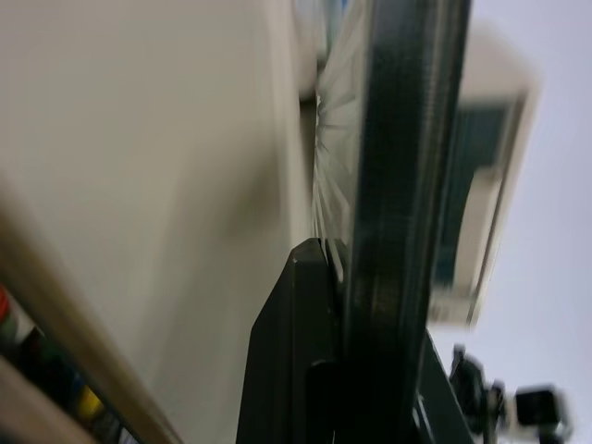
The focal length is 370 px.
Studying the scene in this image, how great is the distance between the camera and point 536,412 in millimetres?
347

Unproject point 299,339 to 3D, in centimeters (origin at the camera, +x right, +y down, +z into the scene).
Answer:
(0.1, 2.0, 6.3)

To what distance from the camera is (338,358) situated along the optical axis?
0.200 feet

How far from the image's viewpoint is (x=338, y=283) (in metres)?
0.071

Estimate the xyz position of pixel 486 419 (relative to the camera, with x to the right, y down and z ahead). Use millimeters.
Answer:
(190, 196, 360)

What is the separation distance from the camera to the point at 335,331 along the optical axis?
6.3 cm

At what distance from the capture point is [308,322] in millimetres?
65

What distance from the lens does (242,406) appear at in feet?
0.194

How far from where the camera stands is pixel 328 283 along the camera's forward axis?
7.1 cm

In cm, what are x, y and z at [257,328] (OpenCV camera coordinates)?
(-0.7, 2.0, 6.8)

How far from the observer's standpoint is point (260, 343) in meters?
0.065

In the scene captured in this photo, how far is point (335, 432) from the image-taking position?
0.063 meters
